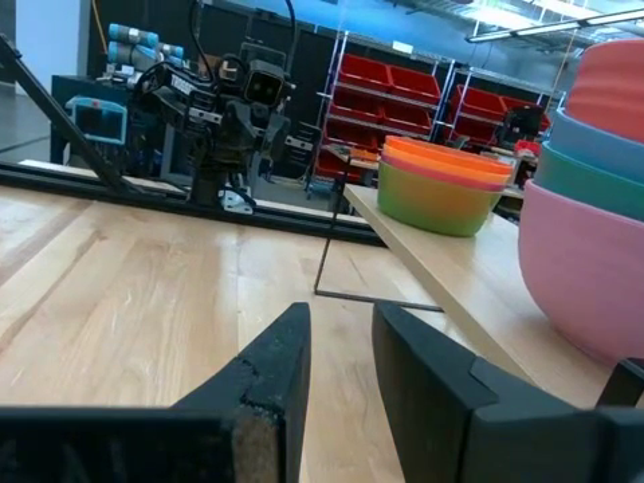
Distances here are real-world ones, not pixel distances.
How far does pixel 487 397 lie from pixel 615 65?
0.603 ft

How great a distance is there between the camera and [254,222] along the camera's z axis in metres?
0.752

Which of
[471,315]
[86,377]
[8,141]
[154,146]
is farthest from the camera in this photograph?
[8,141]

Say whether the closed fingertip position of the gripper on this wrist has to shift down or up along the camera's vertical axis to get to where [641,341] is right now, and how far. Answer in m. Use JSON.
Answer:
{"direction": "down", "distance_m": 0.022}

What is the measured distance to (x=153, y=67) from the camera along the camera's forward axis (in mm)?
731

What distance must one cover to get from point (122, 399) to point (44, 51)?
14.864 ft

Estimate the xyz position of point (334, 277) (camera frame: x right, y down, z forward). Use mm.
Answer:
(17, 51, 629)

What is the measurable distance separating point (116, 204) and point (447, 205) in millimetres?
545

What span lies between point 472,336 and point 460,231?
0.588ft

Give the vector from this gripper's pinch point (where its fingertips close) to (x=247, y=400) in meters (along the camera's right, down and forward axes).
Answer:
(-0.014, 0.002, -0.050)

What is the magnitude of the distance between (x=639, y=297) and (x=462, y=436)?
0.162m

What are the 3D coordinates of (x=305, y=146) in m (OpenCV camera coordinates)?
(-0.024, -0.130, 0.602)

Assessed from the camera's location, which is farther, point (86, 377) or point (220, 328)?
point (220, 328)

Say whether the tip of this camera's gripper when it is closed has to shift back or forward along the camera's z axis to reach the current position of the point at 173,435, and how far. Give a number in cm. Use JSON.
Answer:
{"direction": "back", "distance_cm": 7.5}

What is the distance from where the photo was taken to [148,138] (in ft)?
8.983

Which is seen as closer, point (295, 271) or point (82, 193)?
point (295, 271)

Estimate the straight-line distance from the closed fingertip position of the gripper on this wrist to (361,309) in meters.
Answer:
0.448

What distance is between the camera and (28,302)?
38.8 cm

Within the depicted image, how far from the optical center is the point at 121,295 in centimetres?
44.1

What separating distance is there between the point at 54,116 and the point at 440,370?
0.741 meters

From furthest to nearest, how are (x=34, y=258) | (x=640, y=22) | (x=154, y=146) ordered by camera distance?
(x=640, y=22) → (x=154, y=146) → (x=34, y=258)

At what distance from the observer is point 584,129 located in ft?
0.633

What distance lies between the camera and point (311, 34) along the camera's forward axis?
443.6cm

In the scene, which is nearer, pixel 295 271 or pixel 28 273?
pixel 28 273

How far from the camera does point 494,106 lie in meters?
4.754

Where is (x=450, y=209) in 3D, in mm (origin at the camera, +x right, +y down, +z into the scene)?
(109, -27, 382)

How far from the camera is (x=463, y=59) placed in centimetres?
485.3
